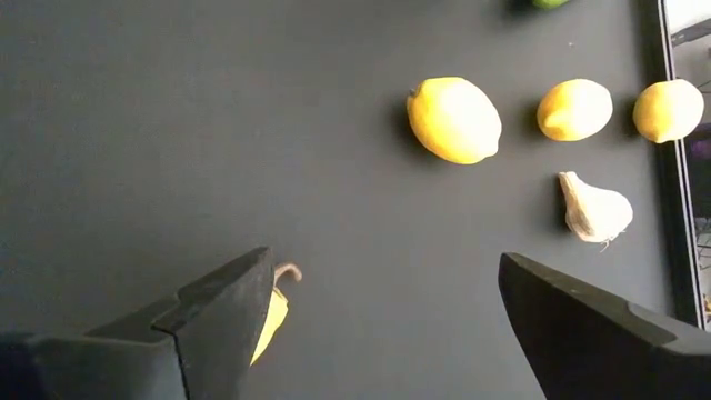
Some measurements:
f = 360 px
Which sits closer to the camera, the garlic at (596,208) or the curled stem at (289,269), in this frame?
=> The curled stem
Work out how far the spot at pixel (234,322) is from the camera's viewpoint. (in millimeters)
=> 80 millimeters
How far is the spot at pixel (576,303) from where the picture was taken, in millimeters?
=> 75 millimeters
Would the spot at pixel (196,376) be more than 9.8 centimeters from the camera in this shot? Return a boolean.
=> False
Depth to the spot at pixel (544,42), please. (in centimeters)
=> 33.6 centimeters
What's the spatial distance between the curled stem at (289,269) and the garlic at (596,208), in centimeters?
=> 25.9 centimeters
